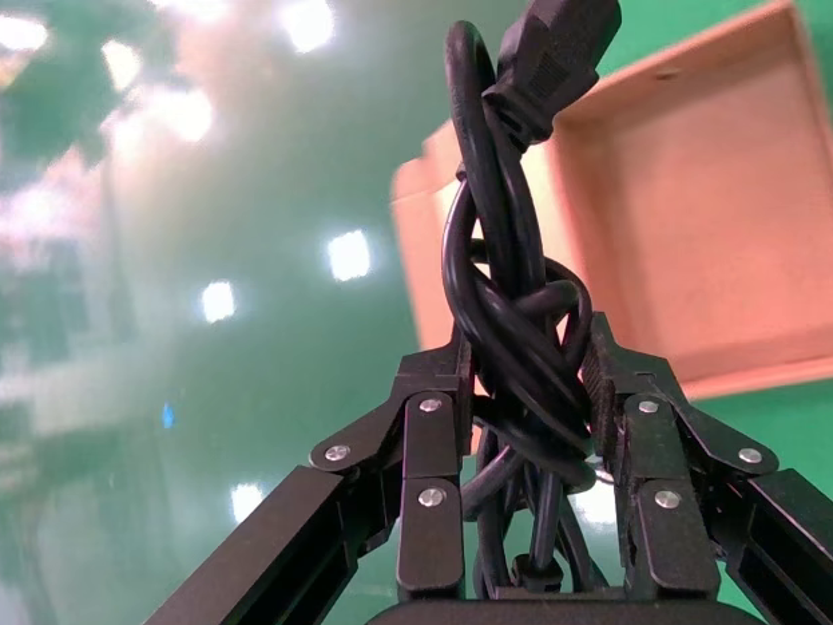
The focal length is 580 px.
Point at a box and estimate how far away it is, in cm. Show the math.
Pixel: (718, 213)
Endpoints: (655, 54), (742, 390)
Size in the image = sqrt((742 - 655)^2 + (390 - 54)^2) = 347 px
Physical size ≈ 23.3 cm
Distance = focal length * physical size / size in the image = 580 * 23.3 / 347 = 38.9 cm
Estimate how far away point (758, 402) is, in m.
0.415
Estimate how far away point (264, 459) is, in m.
0.756
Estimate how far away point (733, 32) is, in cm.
36.4
